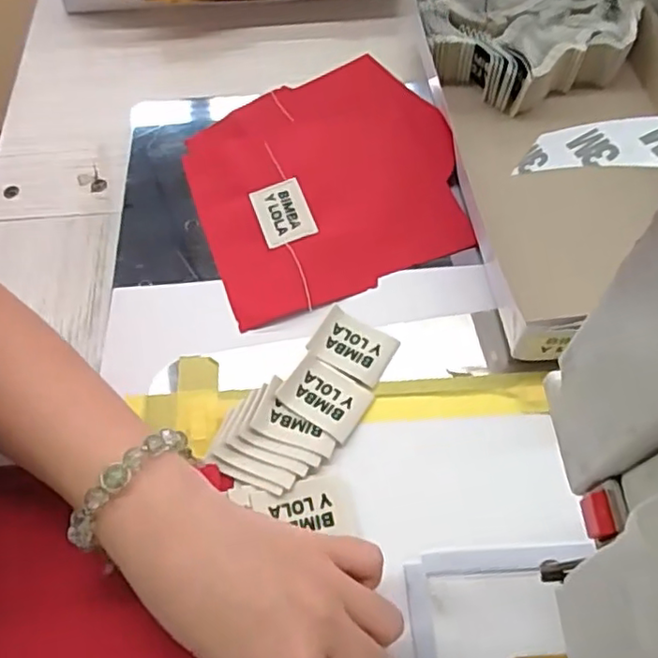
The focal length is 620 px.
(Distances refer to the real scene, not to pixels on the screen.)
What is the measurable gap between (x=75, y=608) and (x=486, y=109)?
42.1cm

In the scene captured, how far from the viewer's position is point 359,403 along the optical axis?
1.164 feet

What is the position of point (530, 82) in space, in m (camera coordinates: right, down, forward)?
(0.141, -0.175, 0.437)

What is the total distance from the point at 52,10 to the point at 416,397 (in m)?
0.490

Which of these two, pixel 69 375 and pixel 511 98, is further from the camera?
pixel 511 98

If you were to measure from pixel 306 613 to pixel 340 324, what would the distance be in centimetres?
17.6

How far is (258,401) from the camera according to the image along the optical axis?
0.351 meters

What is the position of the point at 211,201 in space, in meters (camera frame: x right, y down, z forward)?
(-0.083, -0.090, 0.427)

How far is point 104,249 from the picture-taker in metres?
0.437

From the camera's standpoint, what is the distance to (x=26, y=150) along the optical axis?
0.478 metres

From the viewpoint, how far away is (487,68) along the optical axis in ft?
1.471

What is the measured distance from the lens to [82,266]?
431mm

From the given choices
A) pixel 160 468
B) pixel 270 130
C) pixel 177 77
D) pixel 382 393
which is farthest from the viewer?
pixel 177 77

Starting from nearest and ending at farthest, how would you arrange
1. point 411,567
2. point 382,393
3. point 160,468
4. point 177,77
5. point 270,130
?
1. point 160,468
2. point 411,567
3. point 382,393
4. point 270,130
5. point 177,77

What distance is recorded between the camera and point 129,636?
288mm

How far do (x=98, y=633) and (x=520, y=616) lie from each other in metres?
0.200

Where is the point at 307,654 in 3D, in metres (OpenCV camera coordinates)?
(-0.009, 0.123, 0.239)

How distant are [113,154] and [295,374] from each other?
9.92 inches

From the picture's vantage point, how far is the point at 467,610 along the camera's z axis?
0.309 m

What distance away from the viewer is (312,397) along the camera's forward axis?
358 mm

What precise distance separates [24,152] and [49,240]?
0.092 m
